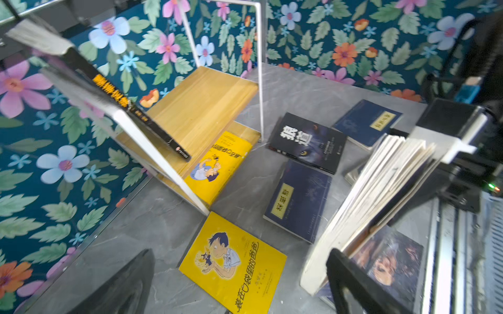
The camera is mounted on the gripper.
Does a forward translation of 4.4 in carry the gripper's fingertips past the point level with the yellow book seen at 233,265? (yes/no) -> No
Would the navy book seen at 296,206 be too far for the gripper if its fingertips can move just 8 in? (yes/no) -> Yes
If someone slid the yellow book seen at 233,265 over to the navy book seen at 296,206, would it travel up or down in the frame? -> Up
Which way do you shift the gripper sideways to narrow the gap between it and the yellow book seen at 233,265? -> Left
